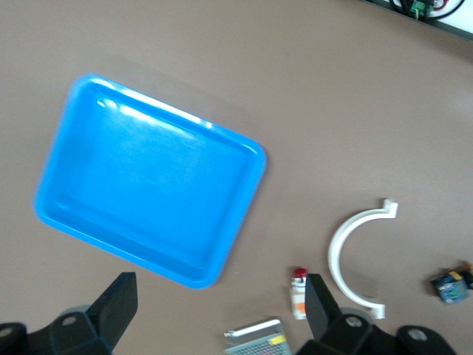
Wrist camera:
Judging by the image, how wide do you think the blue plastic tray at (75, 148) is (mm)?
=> 335 millimeters
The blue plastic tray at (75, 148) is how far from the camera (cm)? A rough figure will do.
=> 49 centimeters
